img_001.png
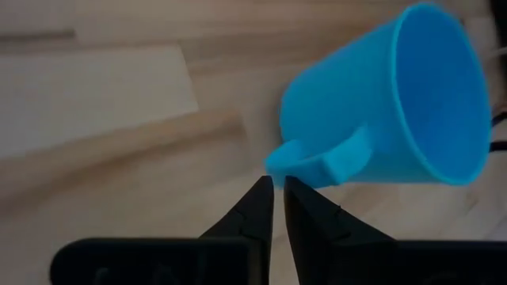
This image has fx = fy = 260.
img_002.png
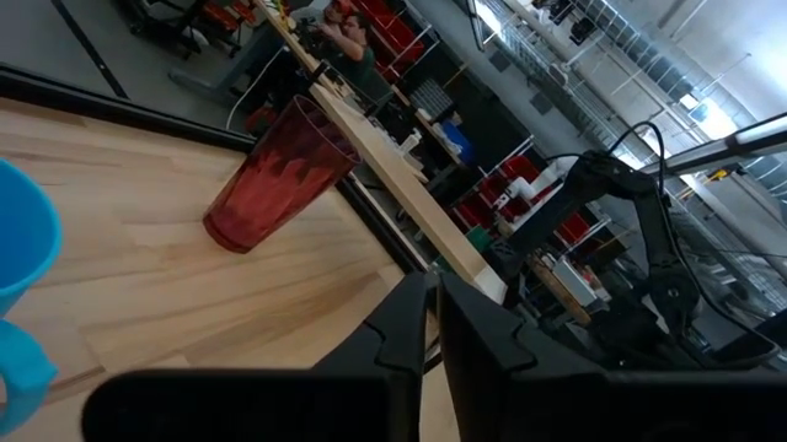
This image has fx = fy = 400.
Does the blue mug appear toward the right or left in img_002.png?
Left.
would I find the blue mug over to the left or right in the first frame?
Right.
